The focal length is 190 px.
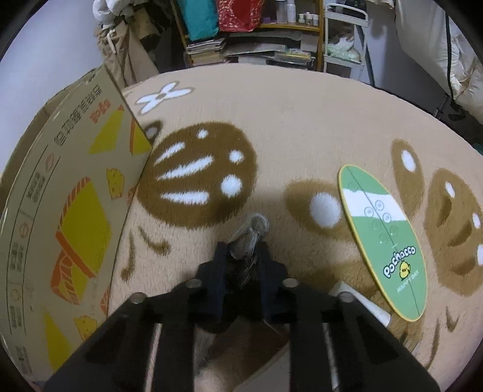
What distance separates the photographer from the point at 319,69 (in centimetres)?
67.2

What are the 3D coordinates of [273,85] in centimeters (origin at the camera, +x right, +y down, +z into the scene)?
(4.4, -15.5, 21.6)

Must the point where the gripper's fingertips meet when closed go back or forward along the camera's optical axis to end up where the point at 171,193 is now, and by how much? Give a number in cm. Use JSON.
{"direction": "forward", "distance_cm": 2.1}

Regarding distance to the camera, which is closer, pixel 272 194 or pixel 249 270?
pixel 249 270

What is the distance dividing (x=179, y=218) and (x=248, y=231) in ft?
0.18

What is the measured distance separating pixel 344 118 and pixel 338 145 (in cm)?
5.2

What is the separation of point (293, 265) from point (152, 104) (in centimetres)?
27.7

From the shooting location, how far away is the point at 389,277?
9.2 cm

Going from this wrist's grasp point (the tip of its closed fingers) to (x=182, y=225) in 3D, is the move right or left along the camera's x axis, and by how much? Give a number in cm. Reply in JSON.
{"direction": "left", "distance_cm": 4.5}

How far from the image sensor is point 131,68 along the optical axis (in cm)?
68.7

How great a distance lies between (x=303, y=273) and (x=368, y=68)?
1272 millimetres

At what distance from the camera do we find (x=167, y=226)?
0.14 m

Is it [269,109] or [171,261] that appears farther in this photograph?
[269,109]

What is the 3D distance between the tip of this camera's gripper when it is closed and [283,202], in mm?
47

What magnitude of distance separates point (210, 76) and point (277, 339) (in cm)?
34.6

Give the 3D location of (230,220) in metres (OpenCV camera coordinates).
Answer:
(-0.007, 0.014, 0.134)

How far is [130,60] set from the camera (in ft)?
2.11

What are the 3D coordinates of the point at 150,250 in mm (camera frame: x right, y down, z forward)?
(-70, 39, 131)

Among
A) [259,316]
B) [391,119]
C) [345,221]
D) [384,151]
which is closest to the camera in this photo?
[259,316]

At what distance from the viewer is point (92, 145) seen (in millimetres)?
96

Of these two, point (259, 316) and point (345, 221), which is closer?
point (259, 316)

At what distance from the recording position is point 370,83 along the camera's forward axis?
30.91 inches

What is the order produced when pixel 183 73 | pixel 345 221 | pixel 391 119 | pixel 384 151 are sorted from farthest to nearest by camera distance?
pixel 183 73
pixel 391 119
pixel 384 151
pixel 345 221

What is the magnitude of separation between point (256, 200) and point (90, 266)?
0.456ft

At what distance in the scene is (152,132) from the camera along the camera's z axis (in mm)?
192

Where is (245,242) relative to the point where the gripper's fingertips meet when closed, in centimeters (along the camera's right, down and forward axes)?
(0.2, -0.9, -0.9)

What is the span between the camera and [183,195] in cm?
14.8
